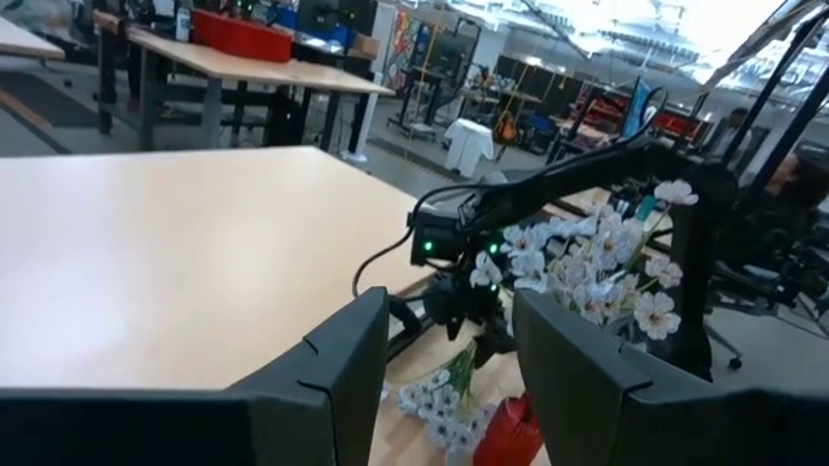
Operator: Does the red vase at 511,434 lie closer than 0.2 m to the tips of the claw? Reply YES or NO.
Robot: NO
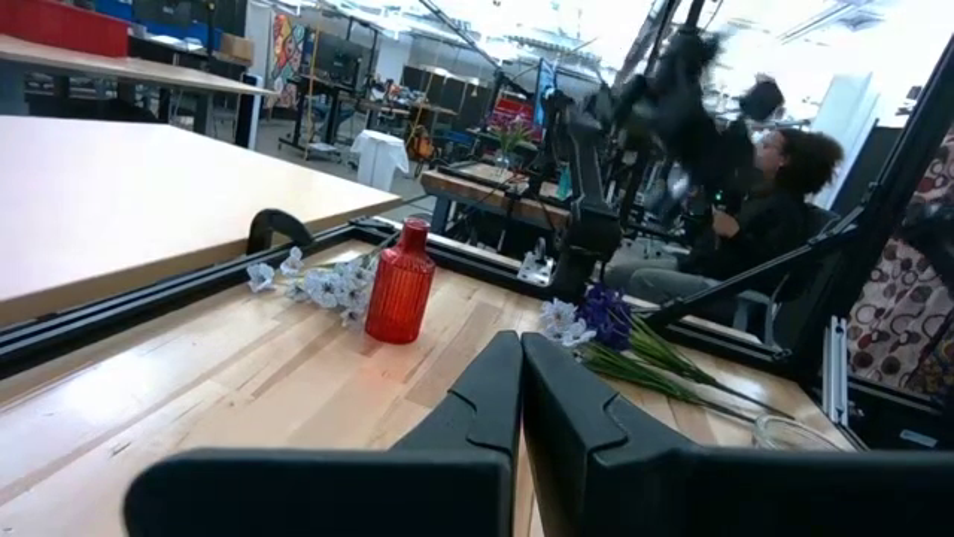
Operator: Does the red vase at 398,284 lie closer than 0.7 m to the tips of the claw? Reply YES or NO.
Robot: YES
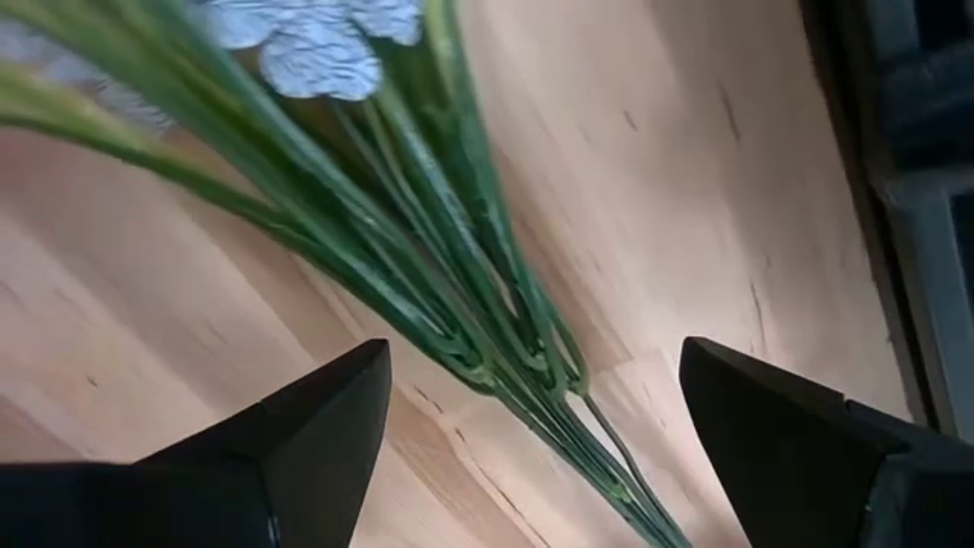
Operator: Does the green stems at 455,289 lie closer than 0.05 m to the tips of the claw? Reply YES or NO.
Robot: YES
